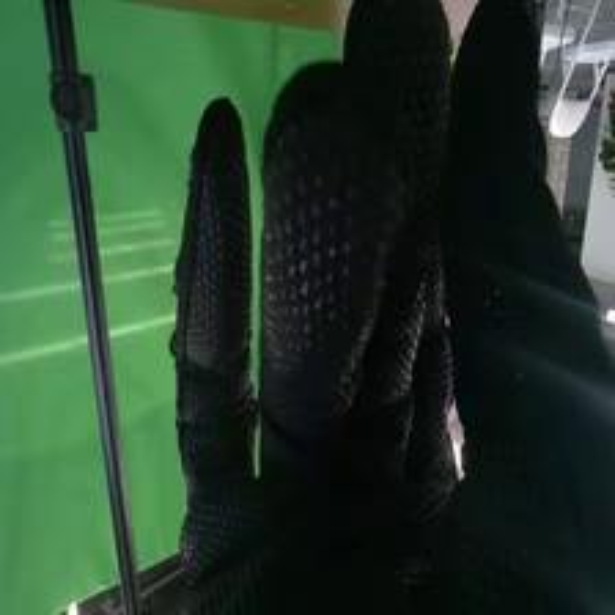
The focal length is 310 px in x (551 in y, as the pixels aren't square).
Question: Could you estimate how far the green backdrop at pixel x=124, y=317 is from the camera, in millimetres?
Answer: 1074 millimetres.

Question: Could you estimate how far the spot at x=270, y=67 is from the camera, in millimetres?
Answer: 1192 millimetres.

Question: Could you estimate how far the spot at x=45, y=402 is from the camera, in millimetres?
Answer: 1021 millimetres.

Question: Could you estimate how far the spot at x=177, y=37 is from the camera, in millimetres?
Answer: 1023 millimetres.

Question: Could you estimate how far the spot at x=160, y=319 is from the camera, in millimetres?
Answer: 1140 millimetres.

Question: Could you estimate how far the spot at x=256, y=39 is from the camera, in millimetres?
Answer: 1153 millimetres.

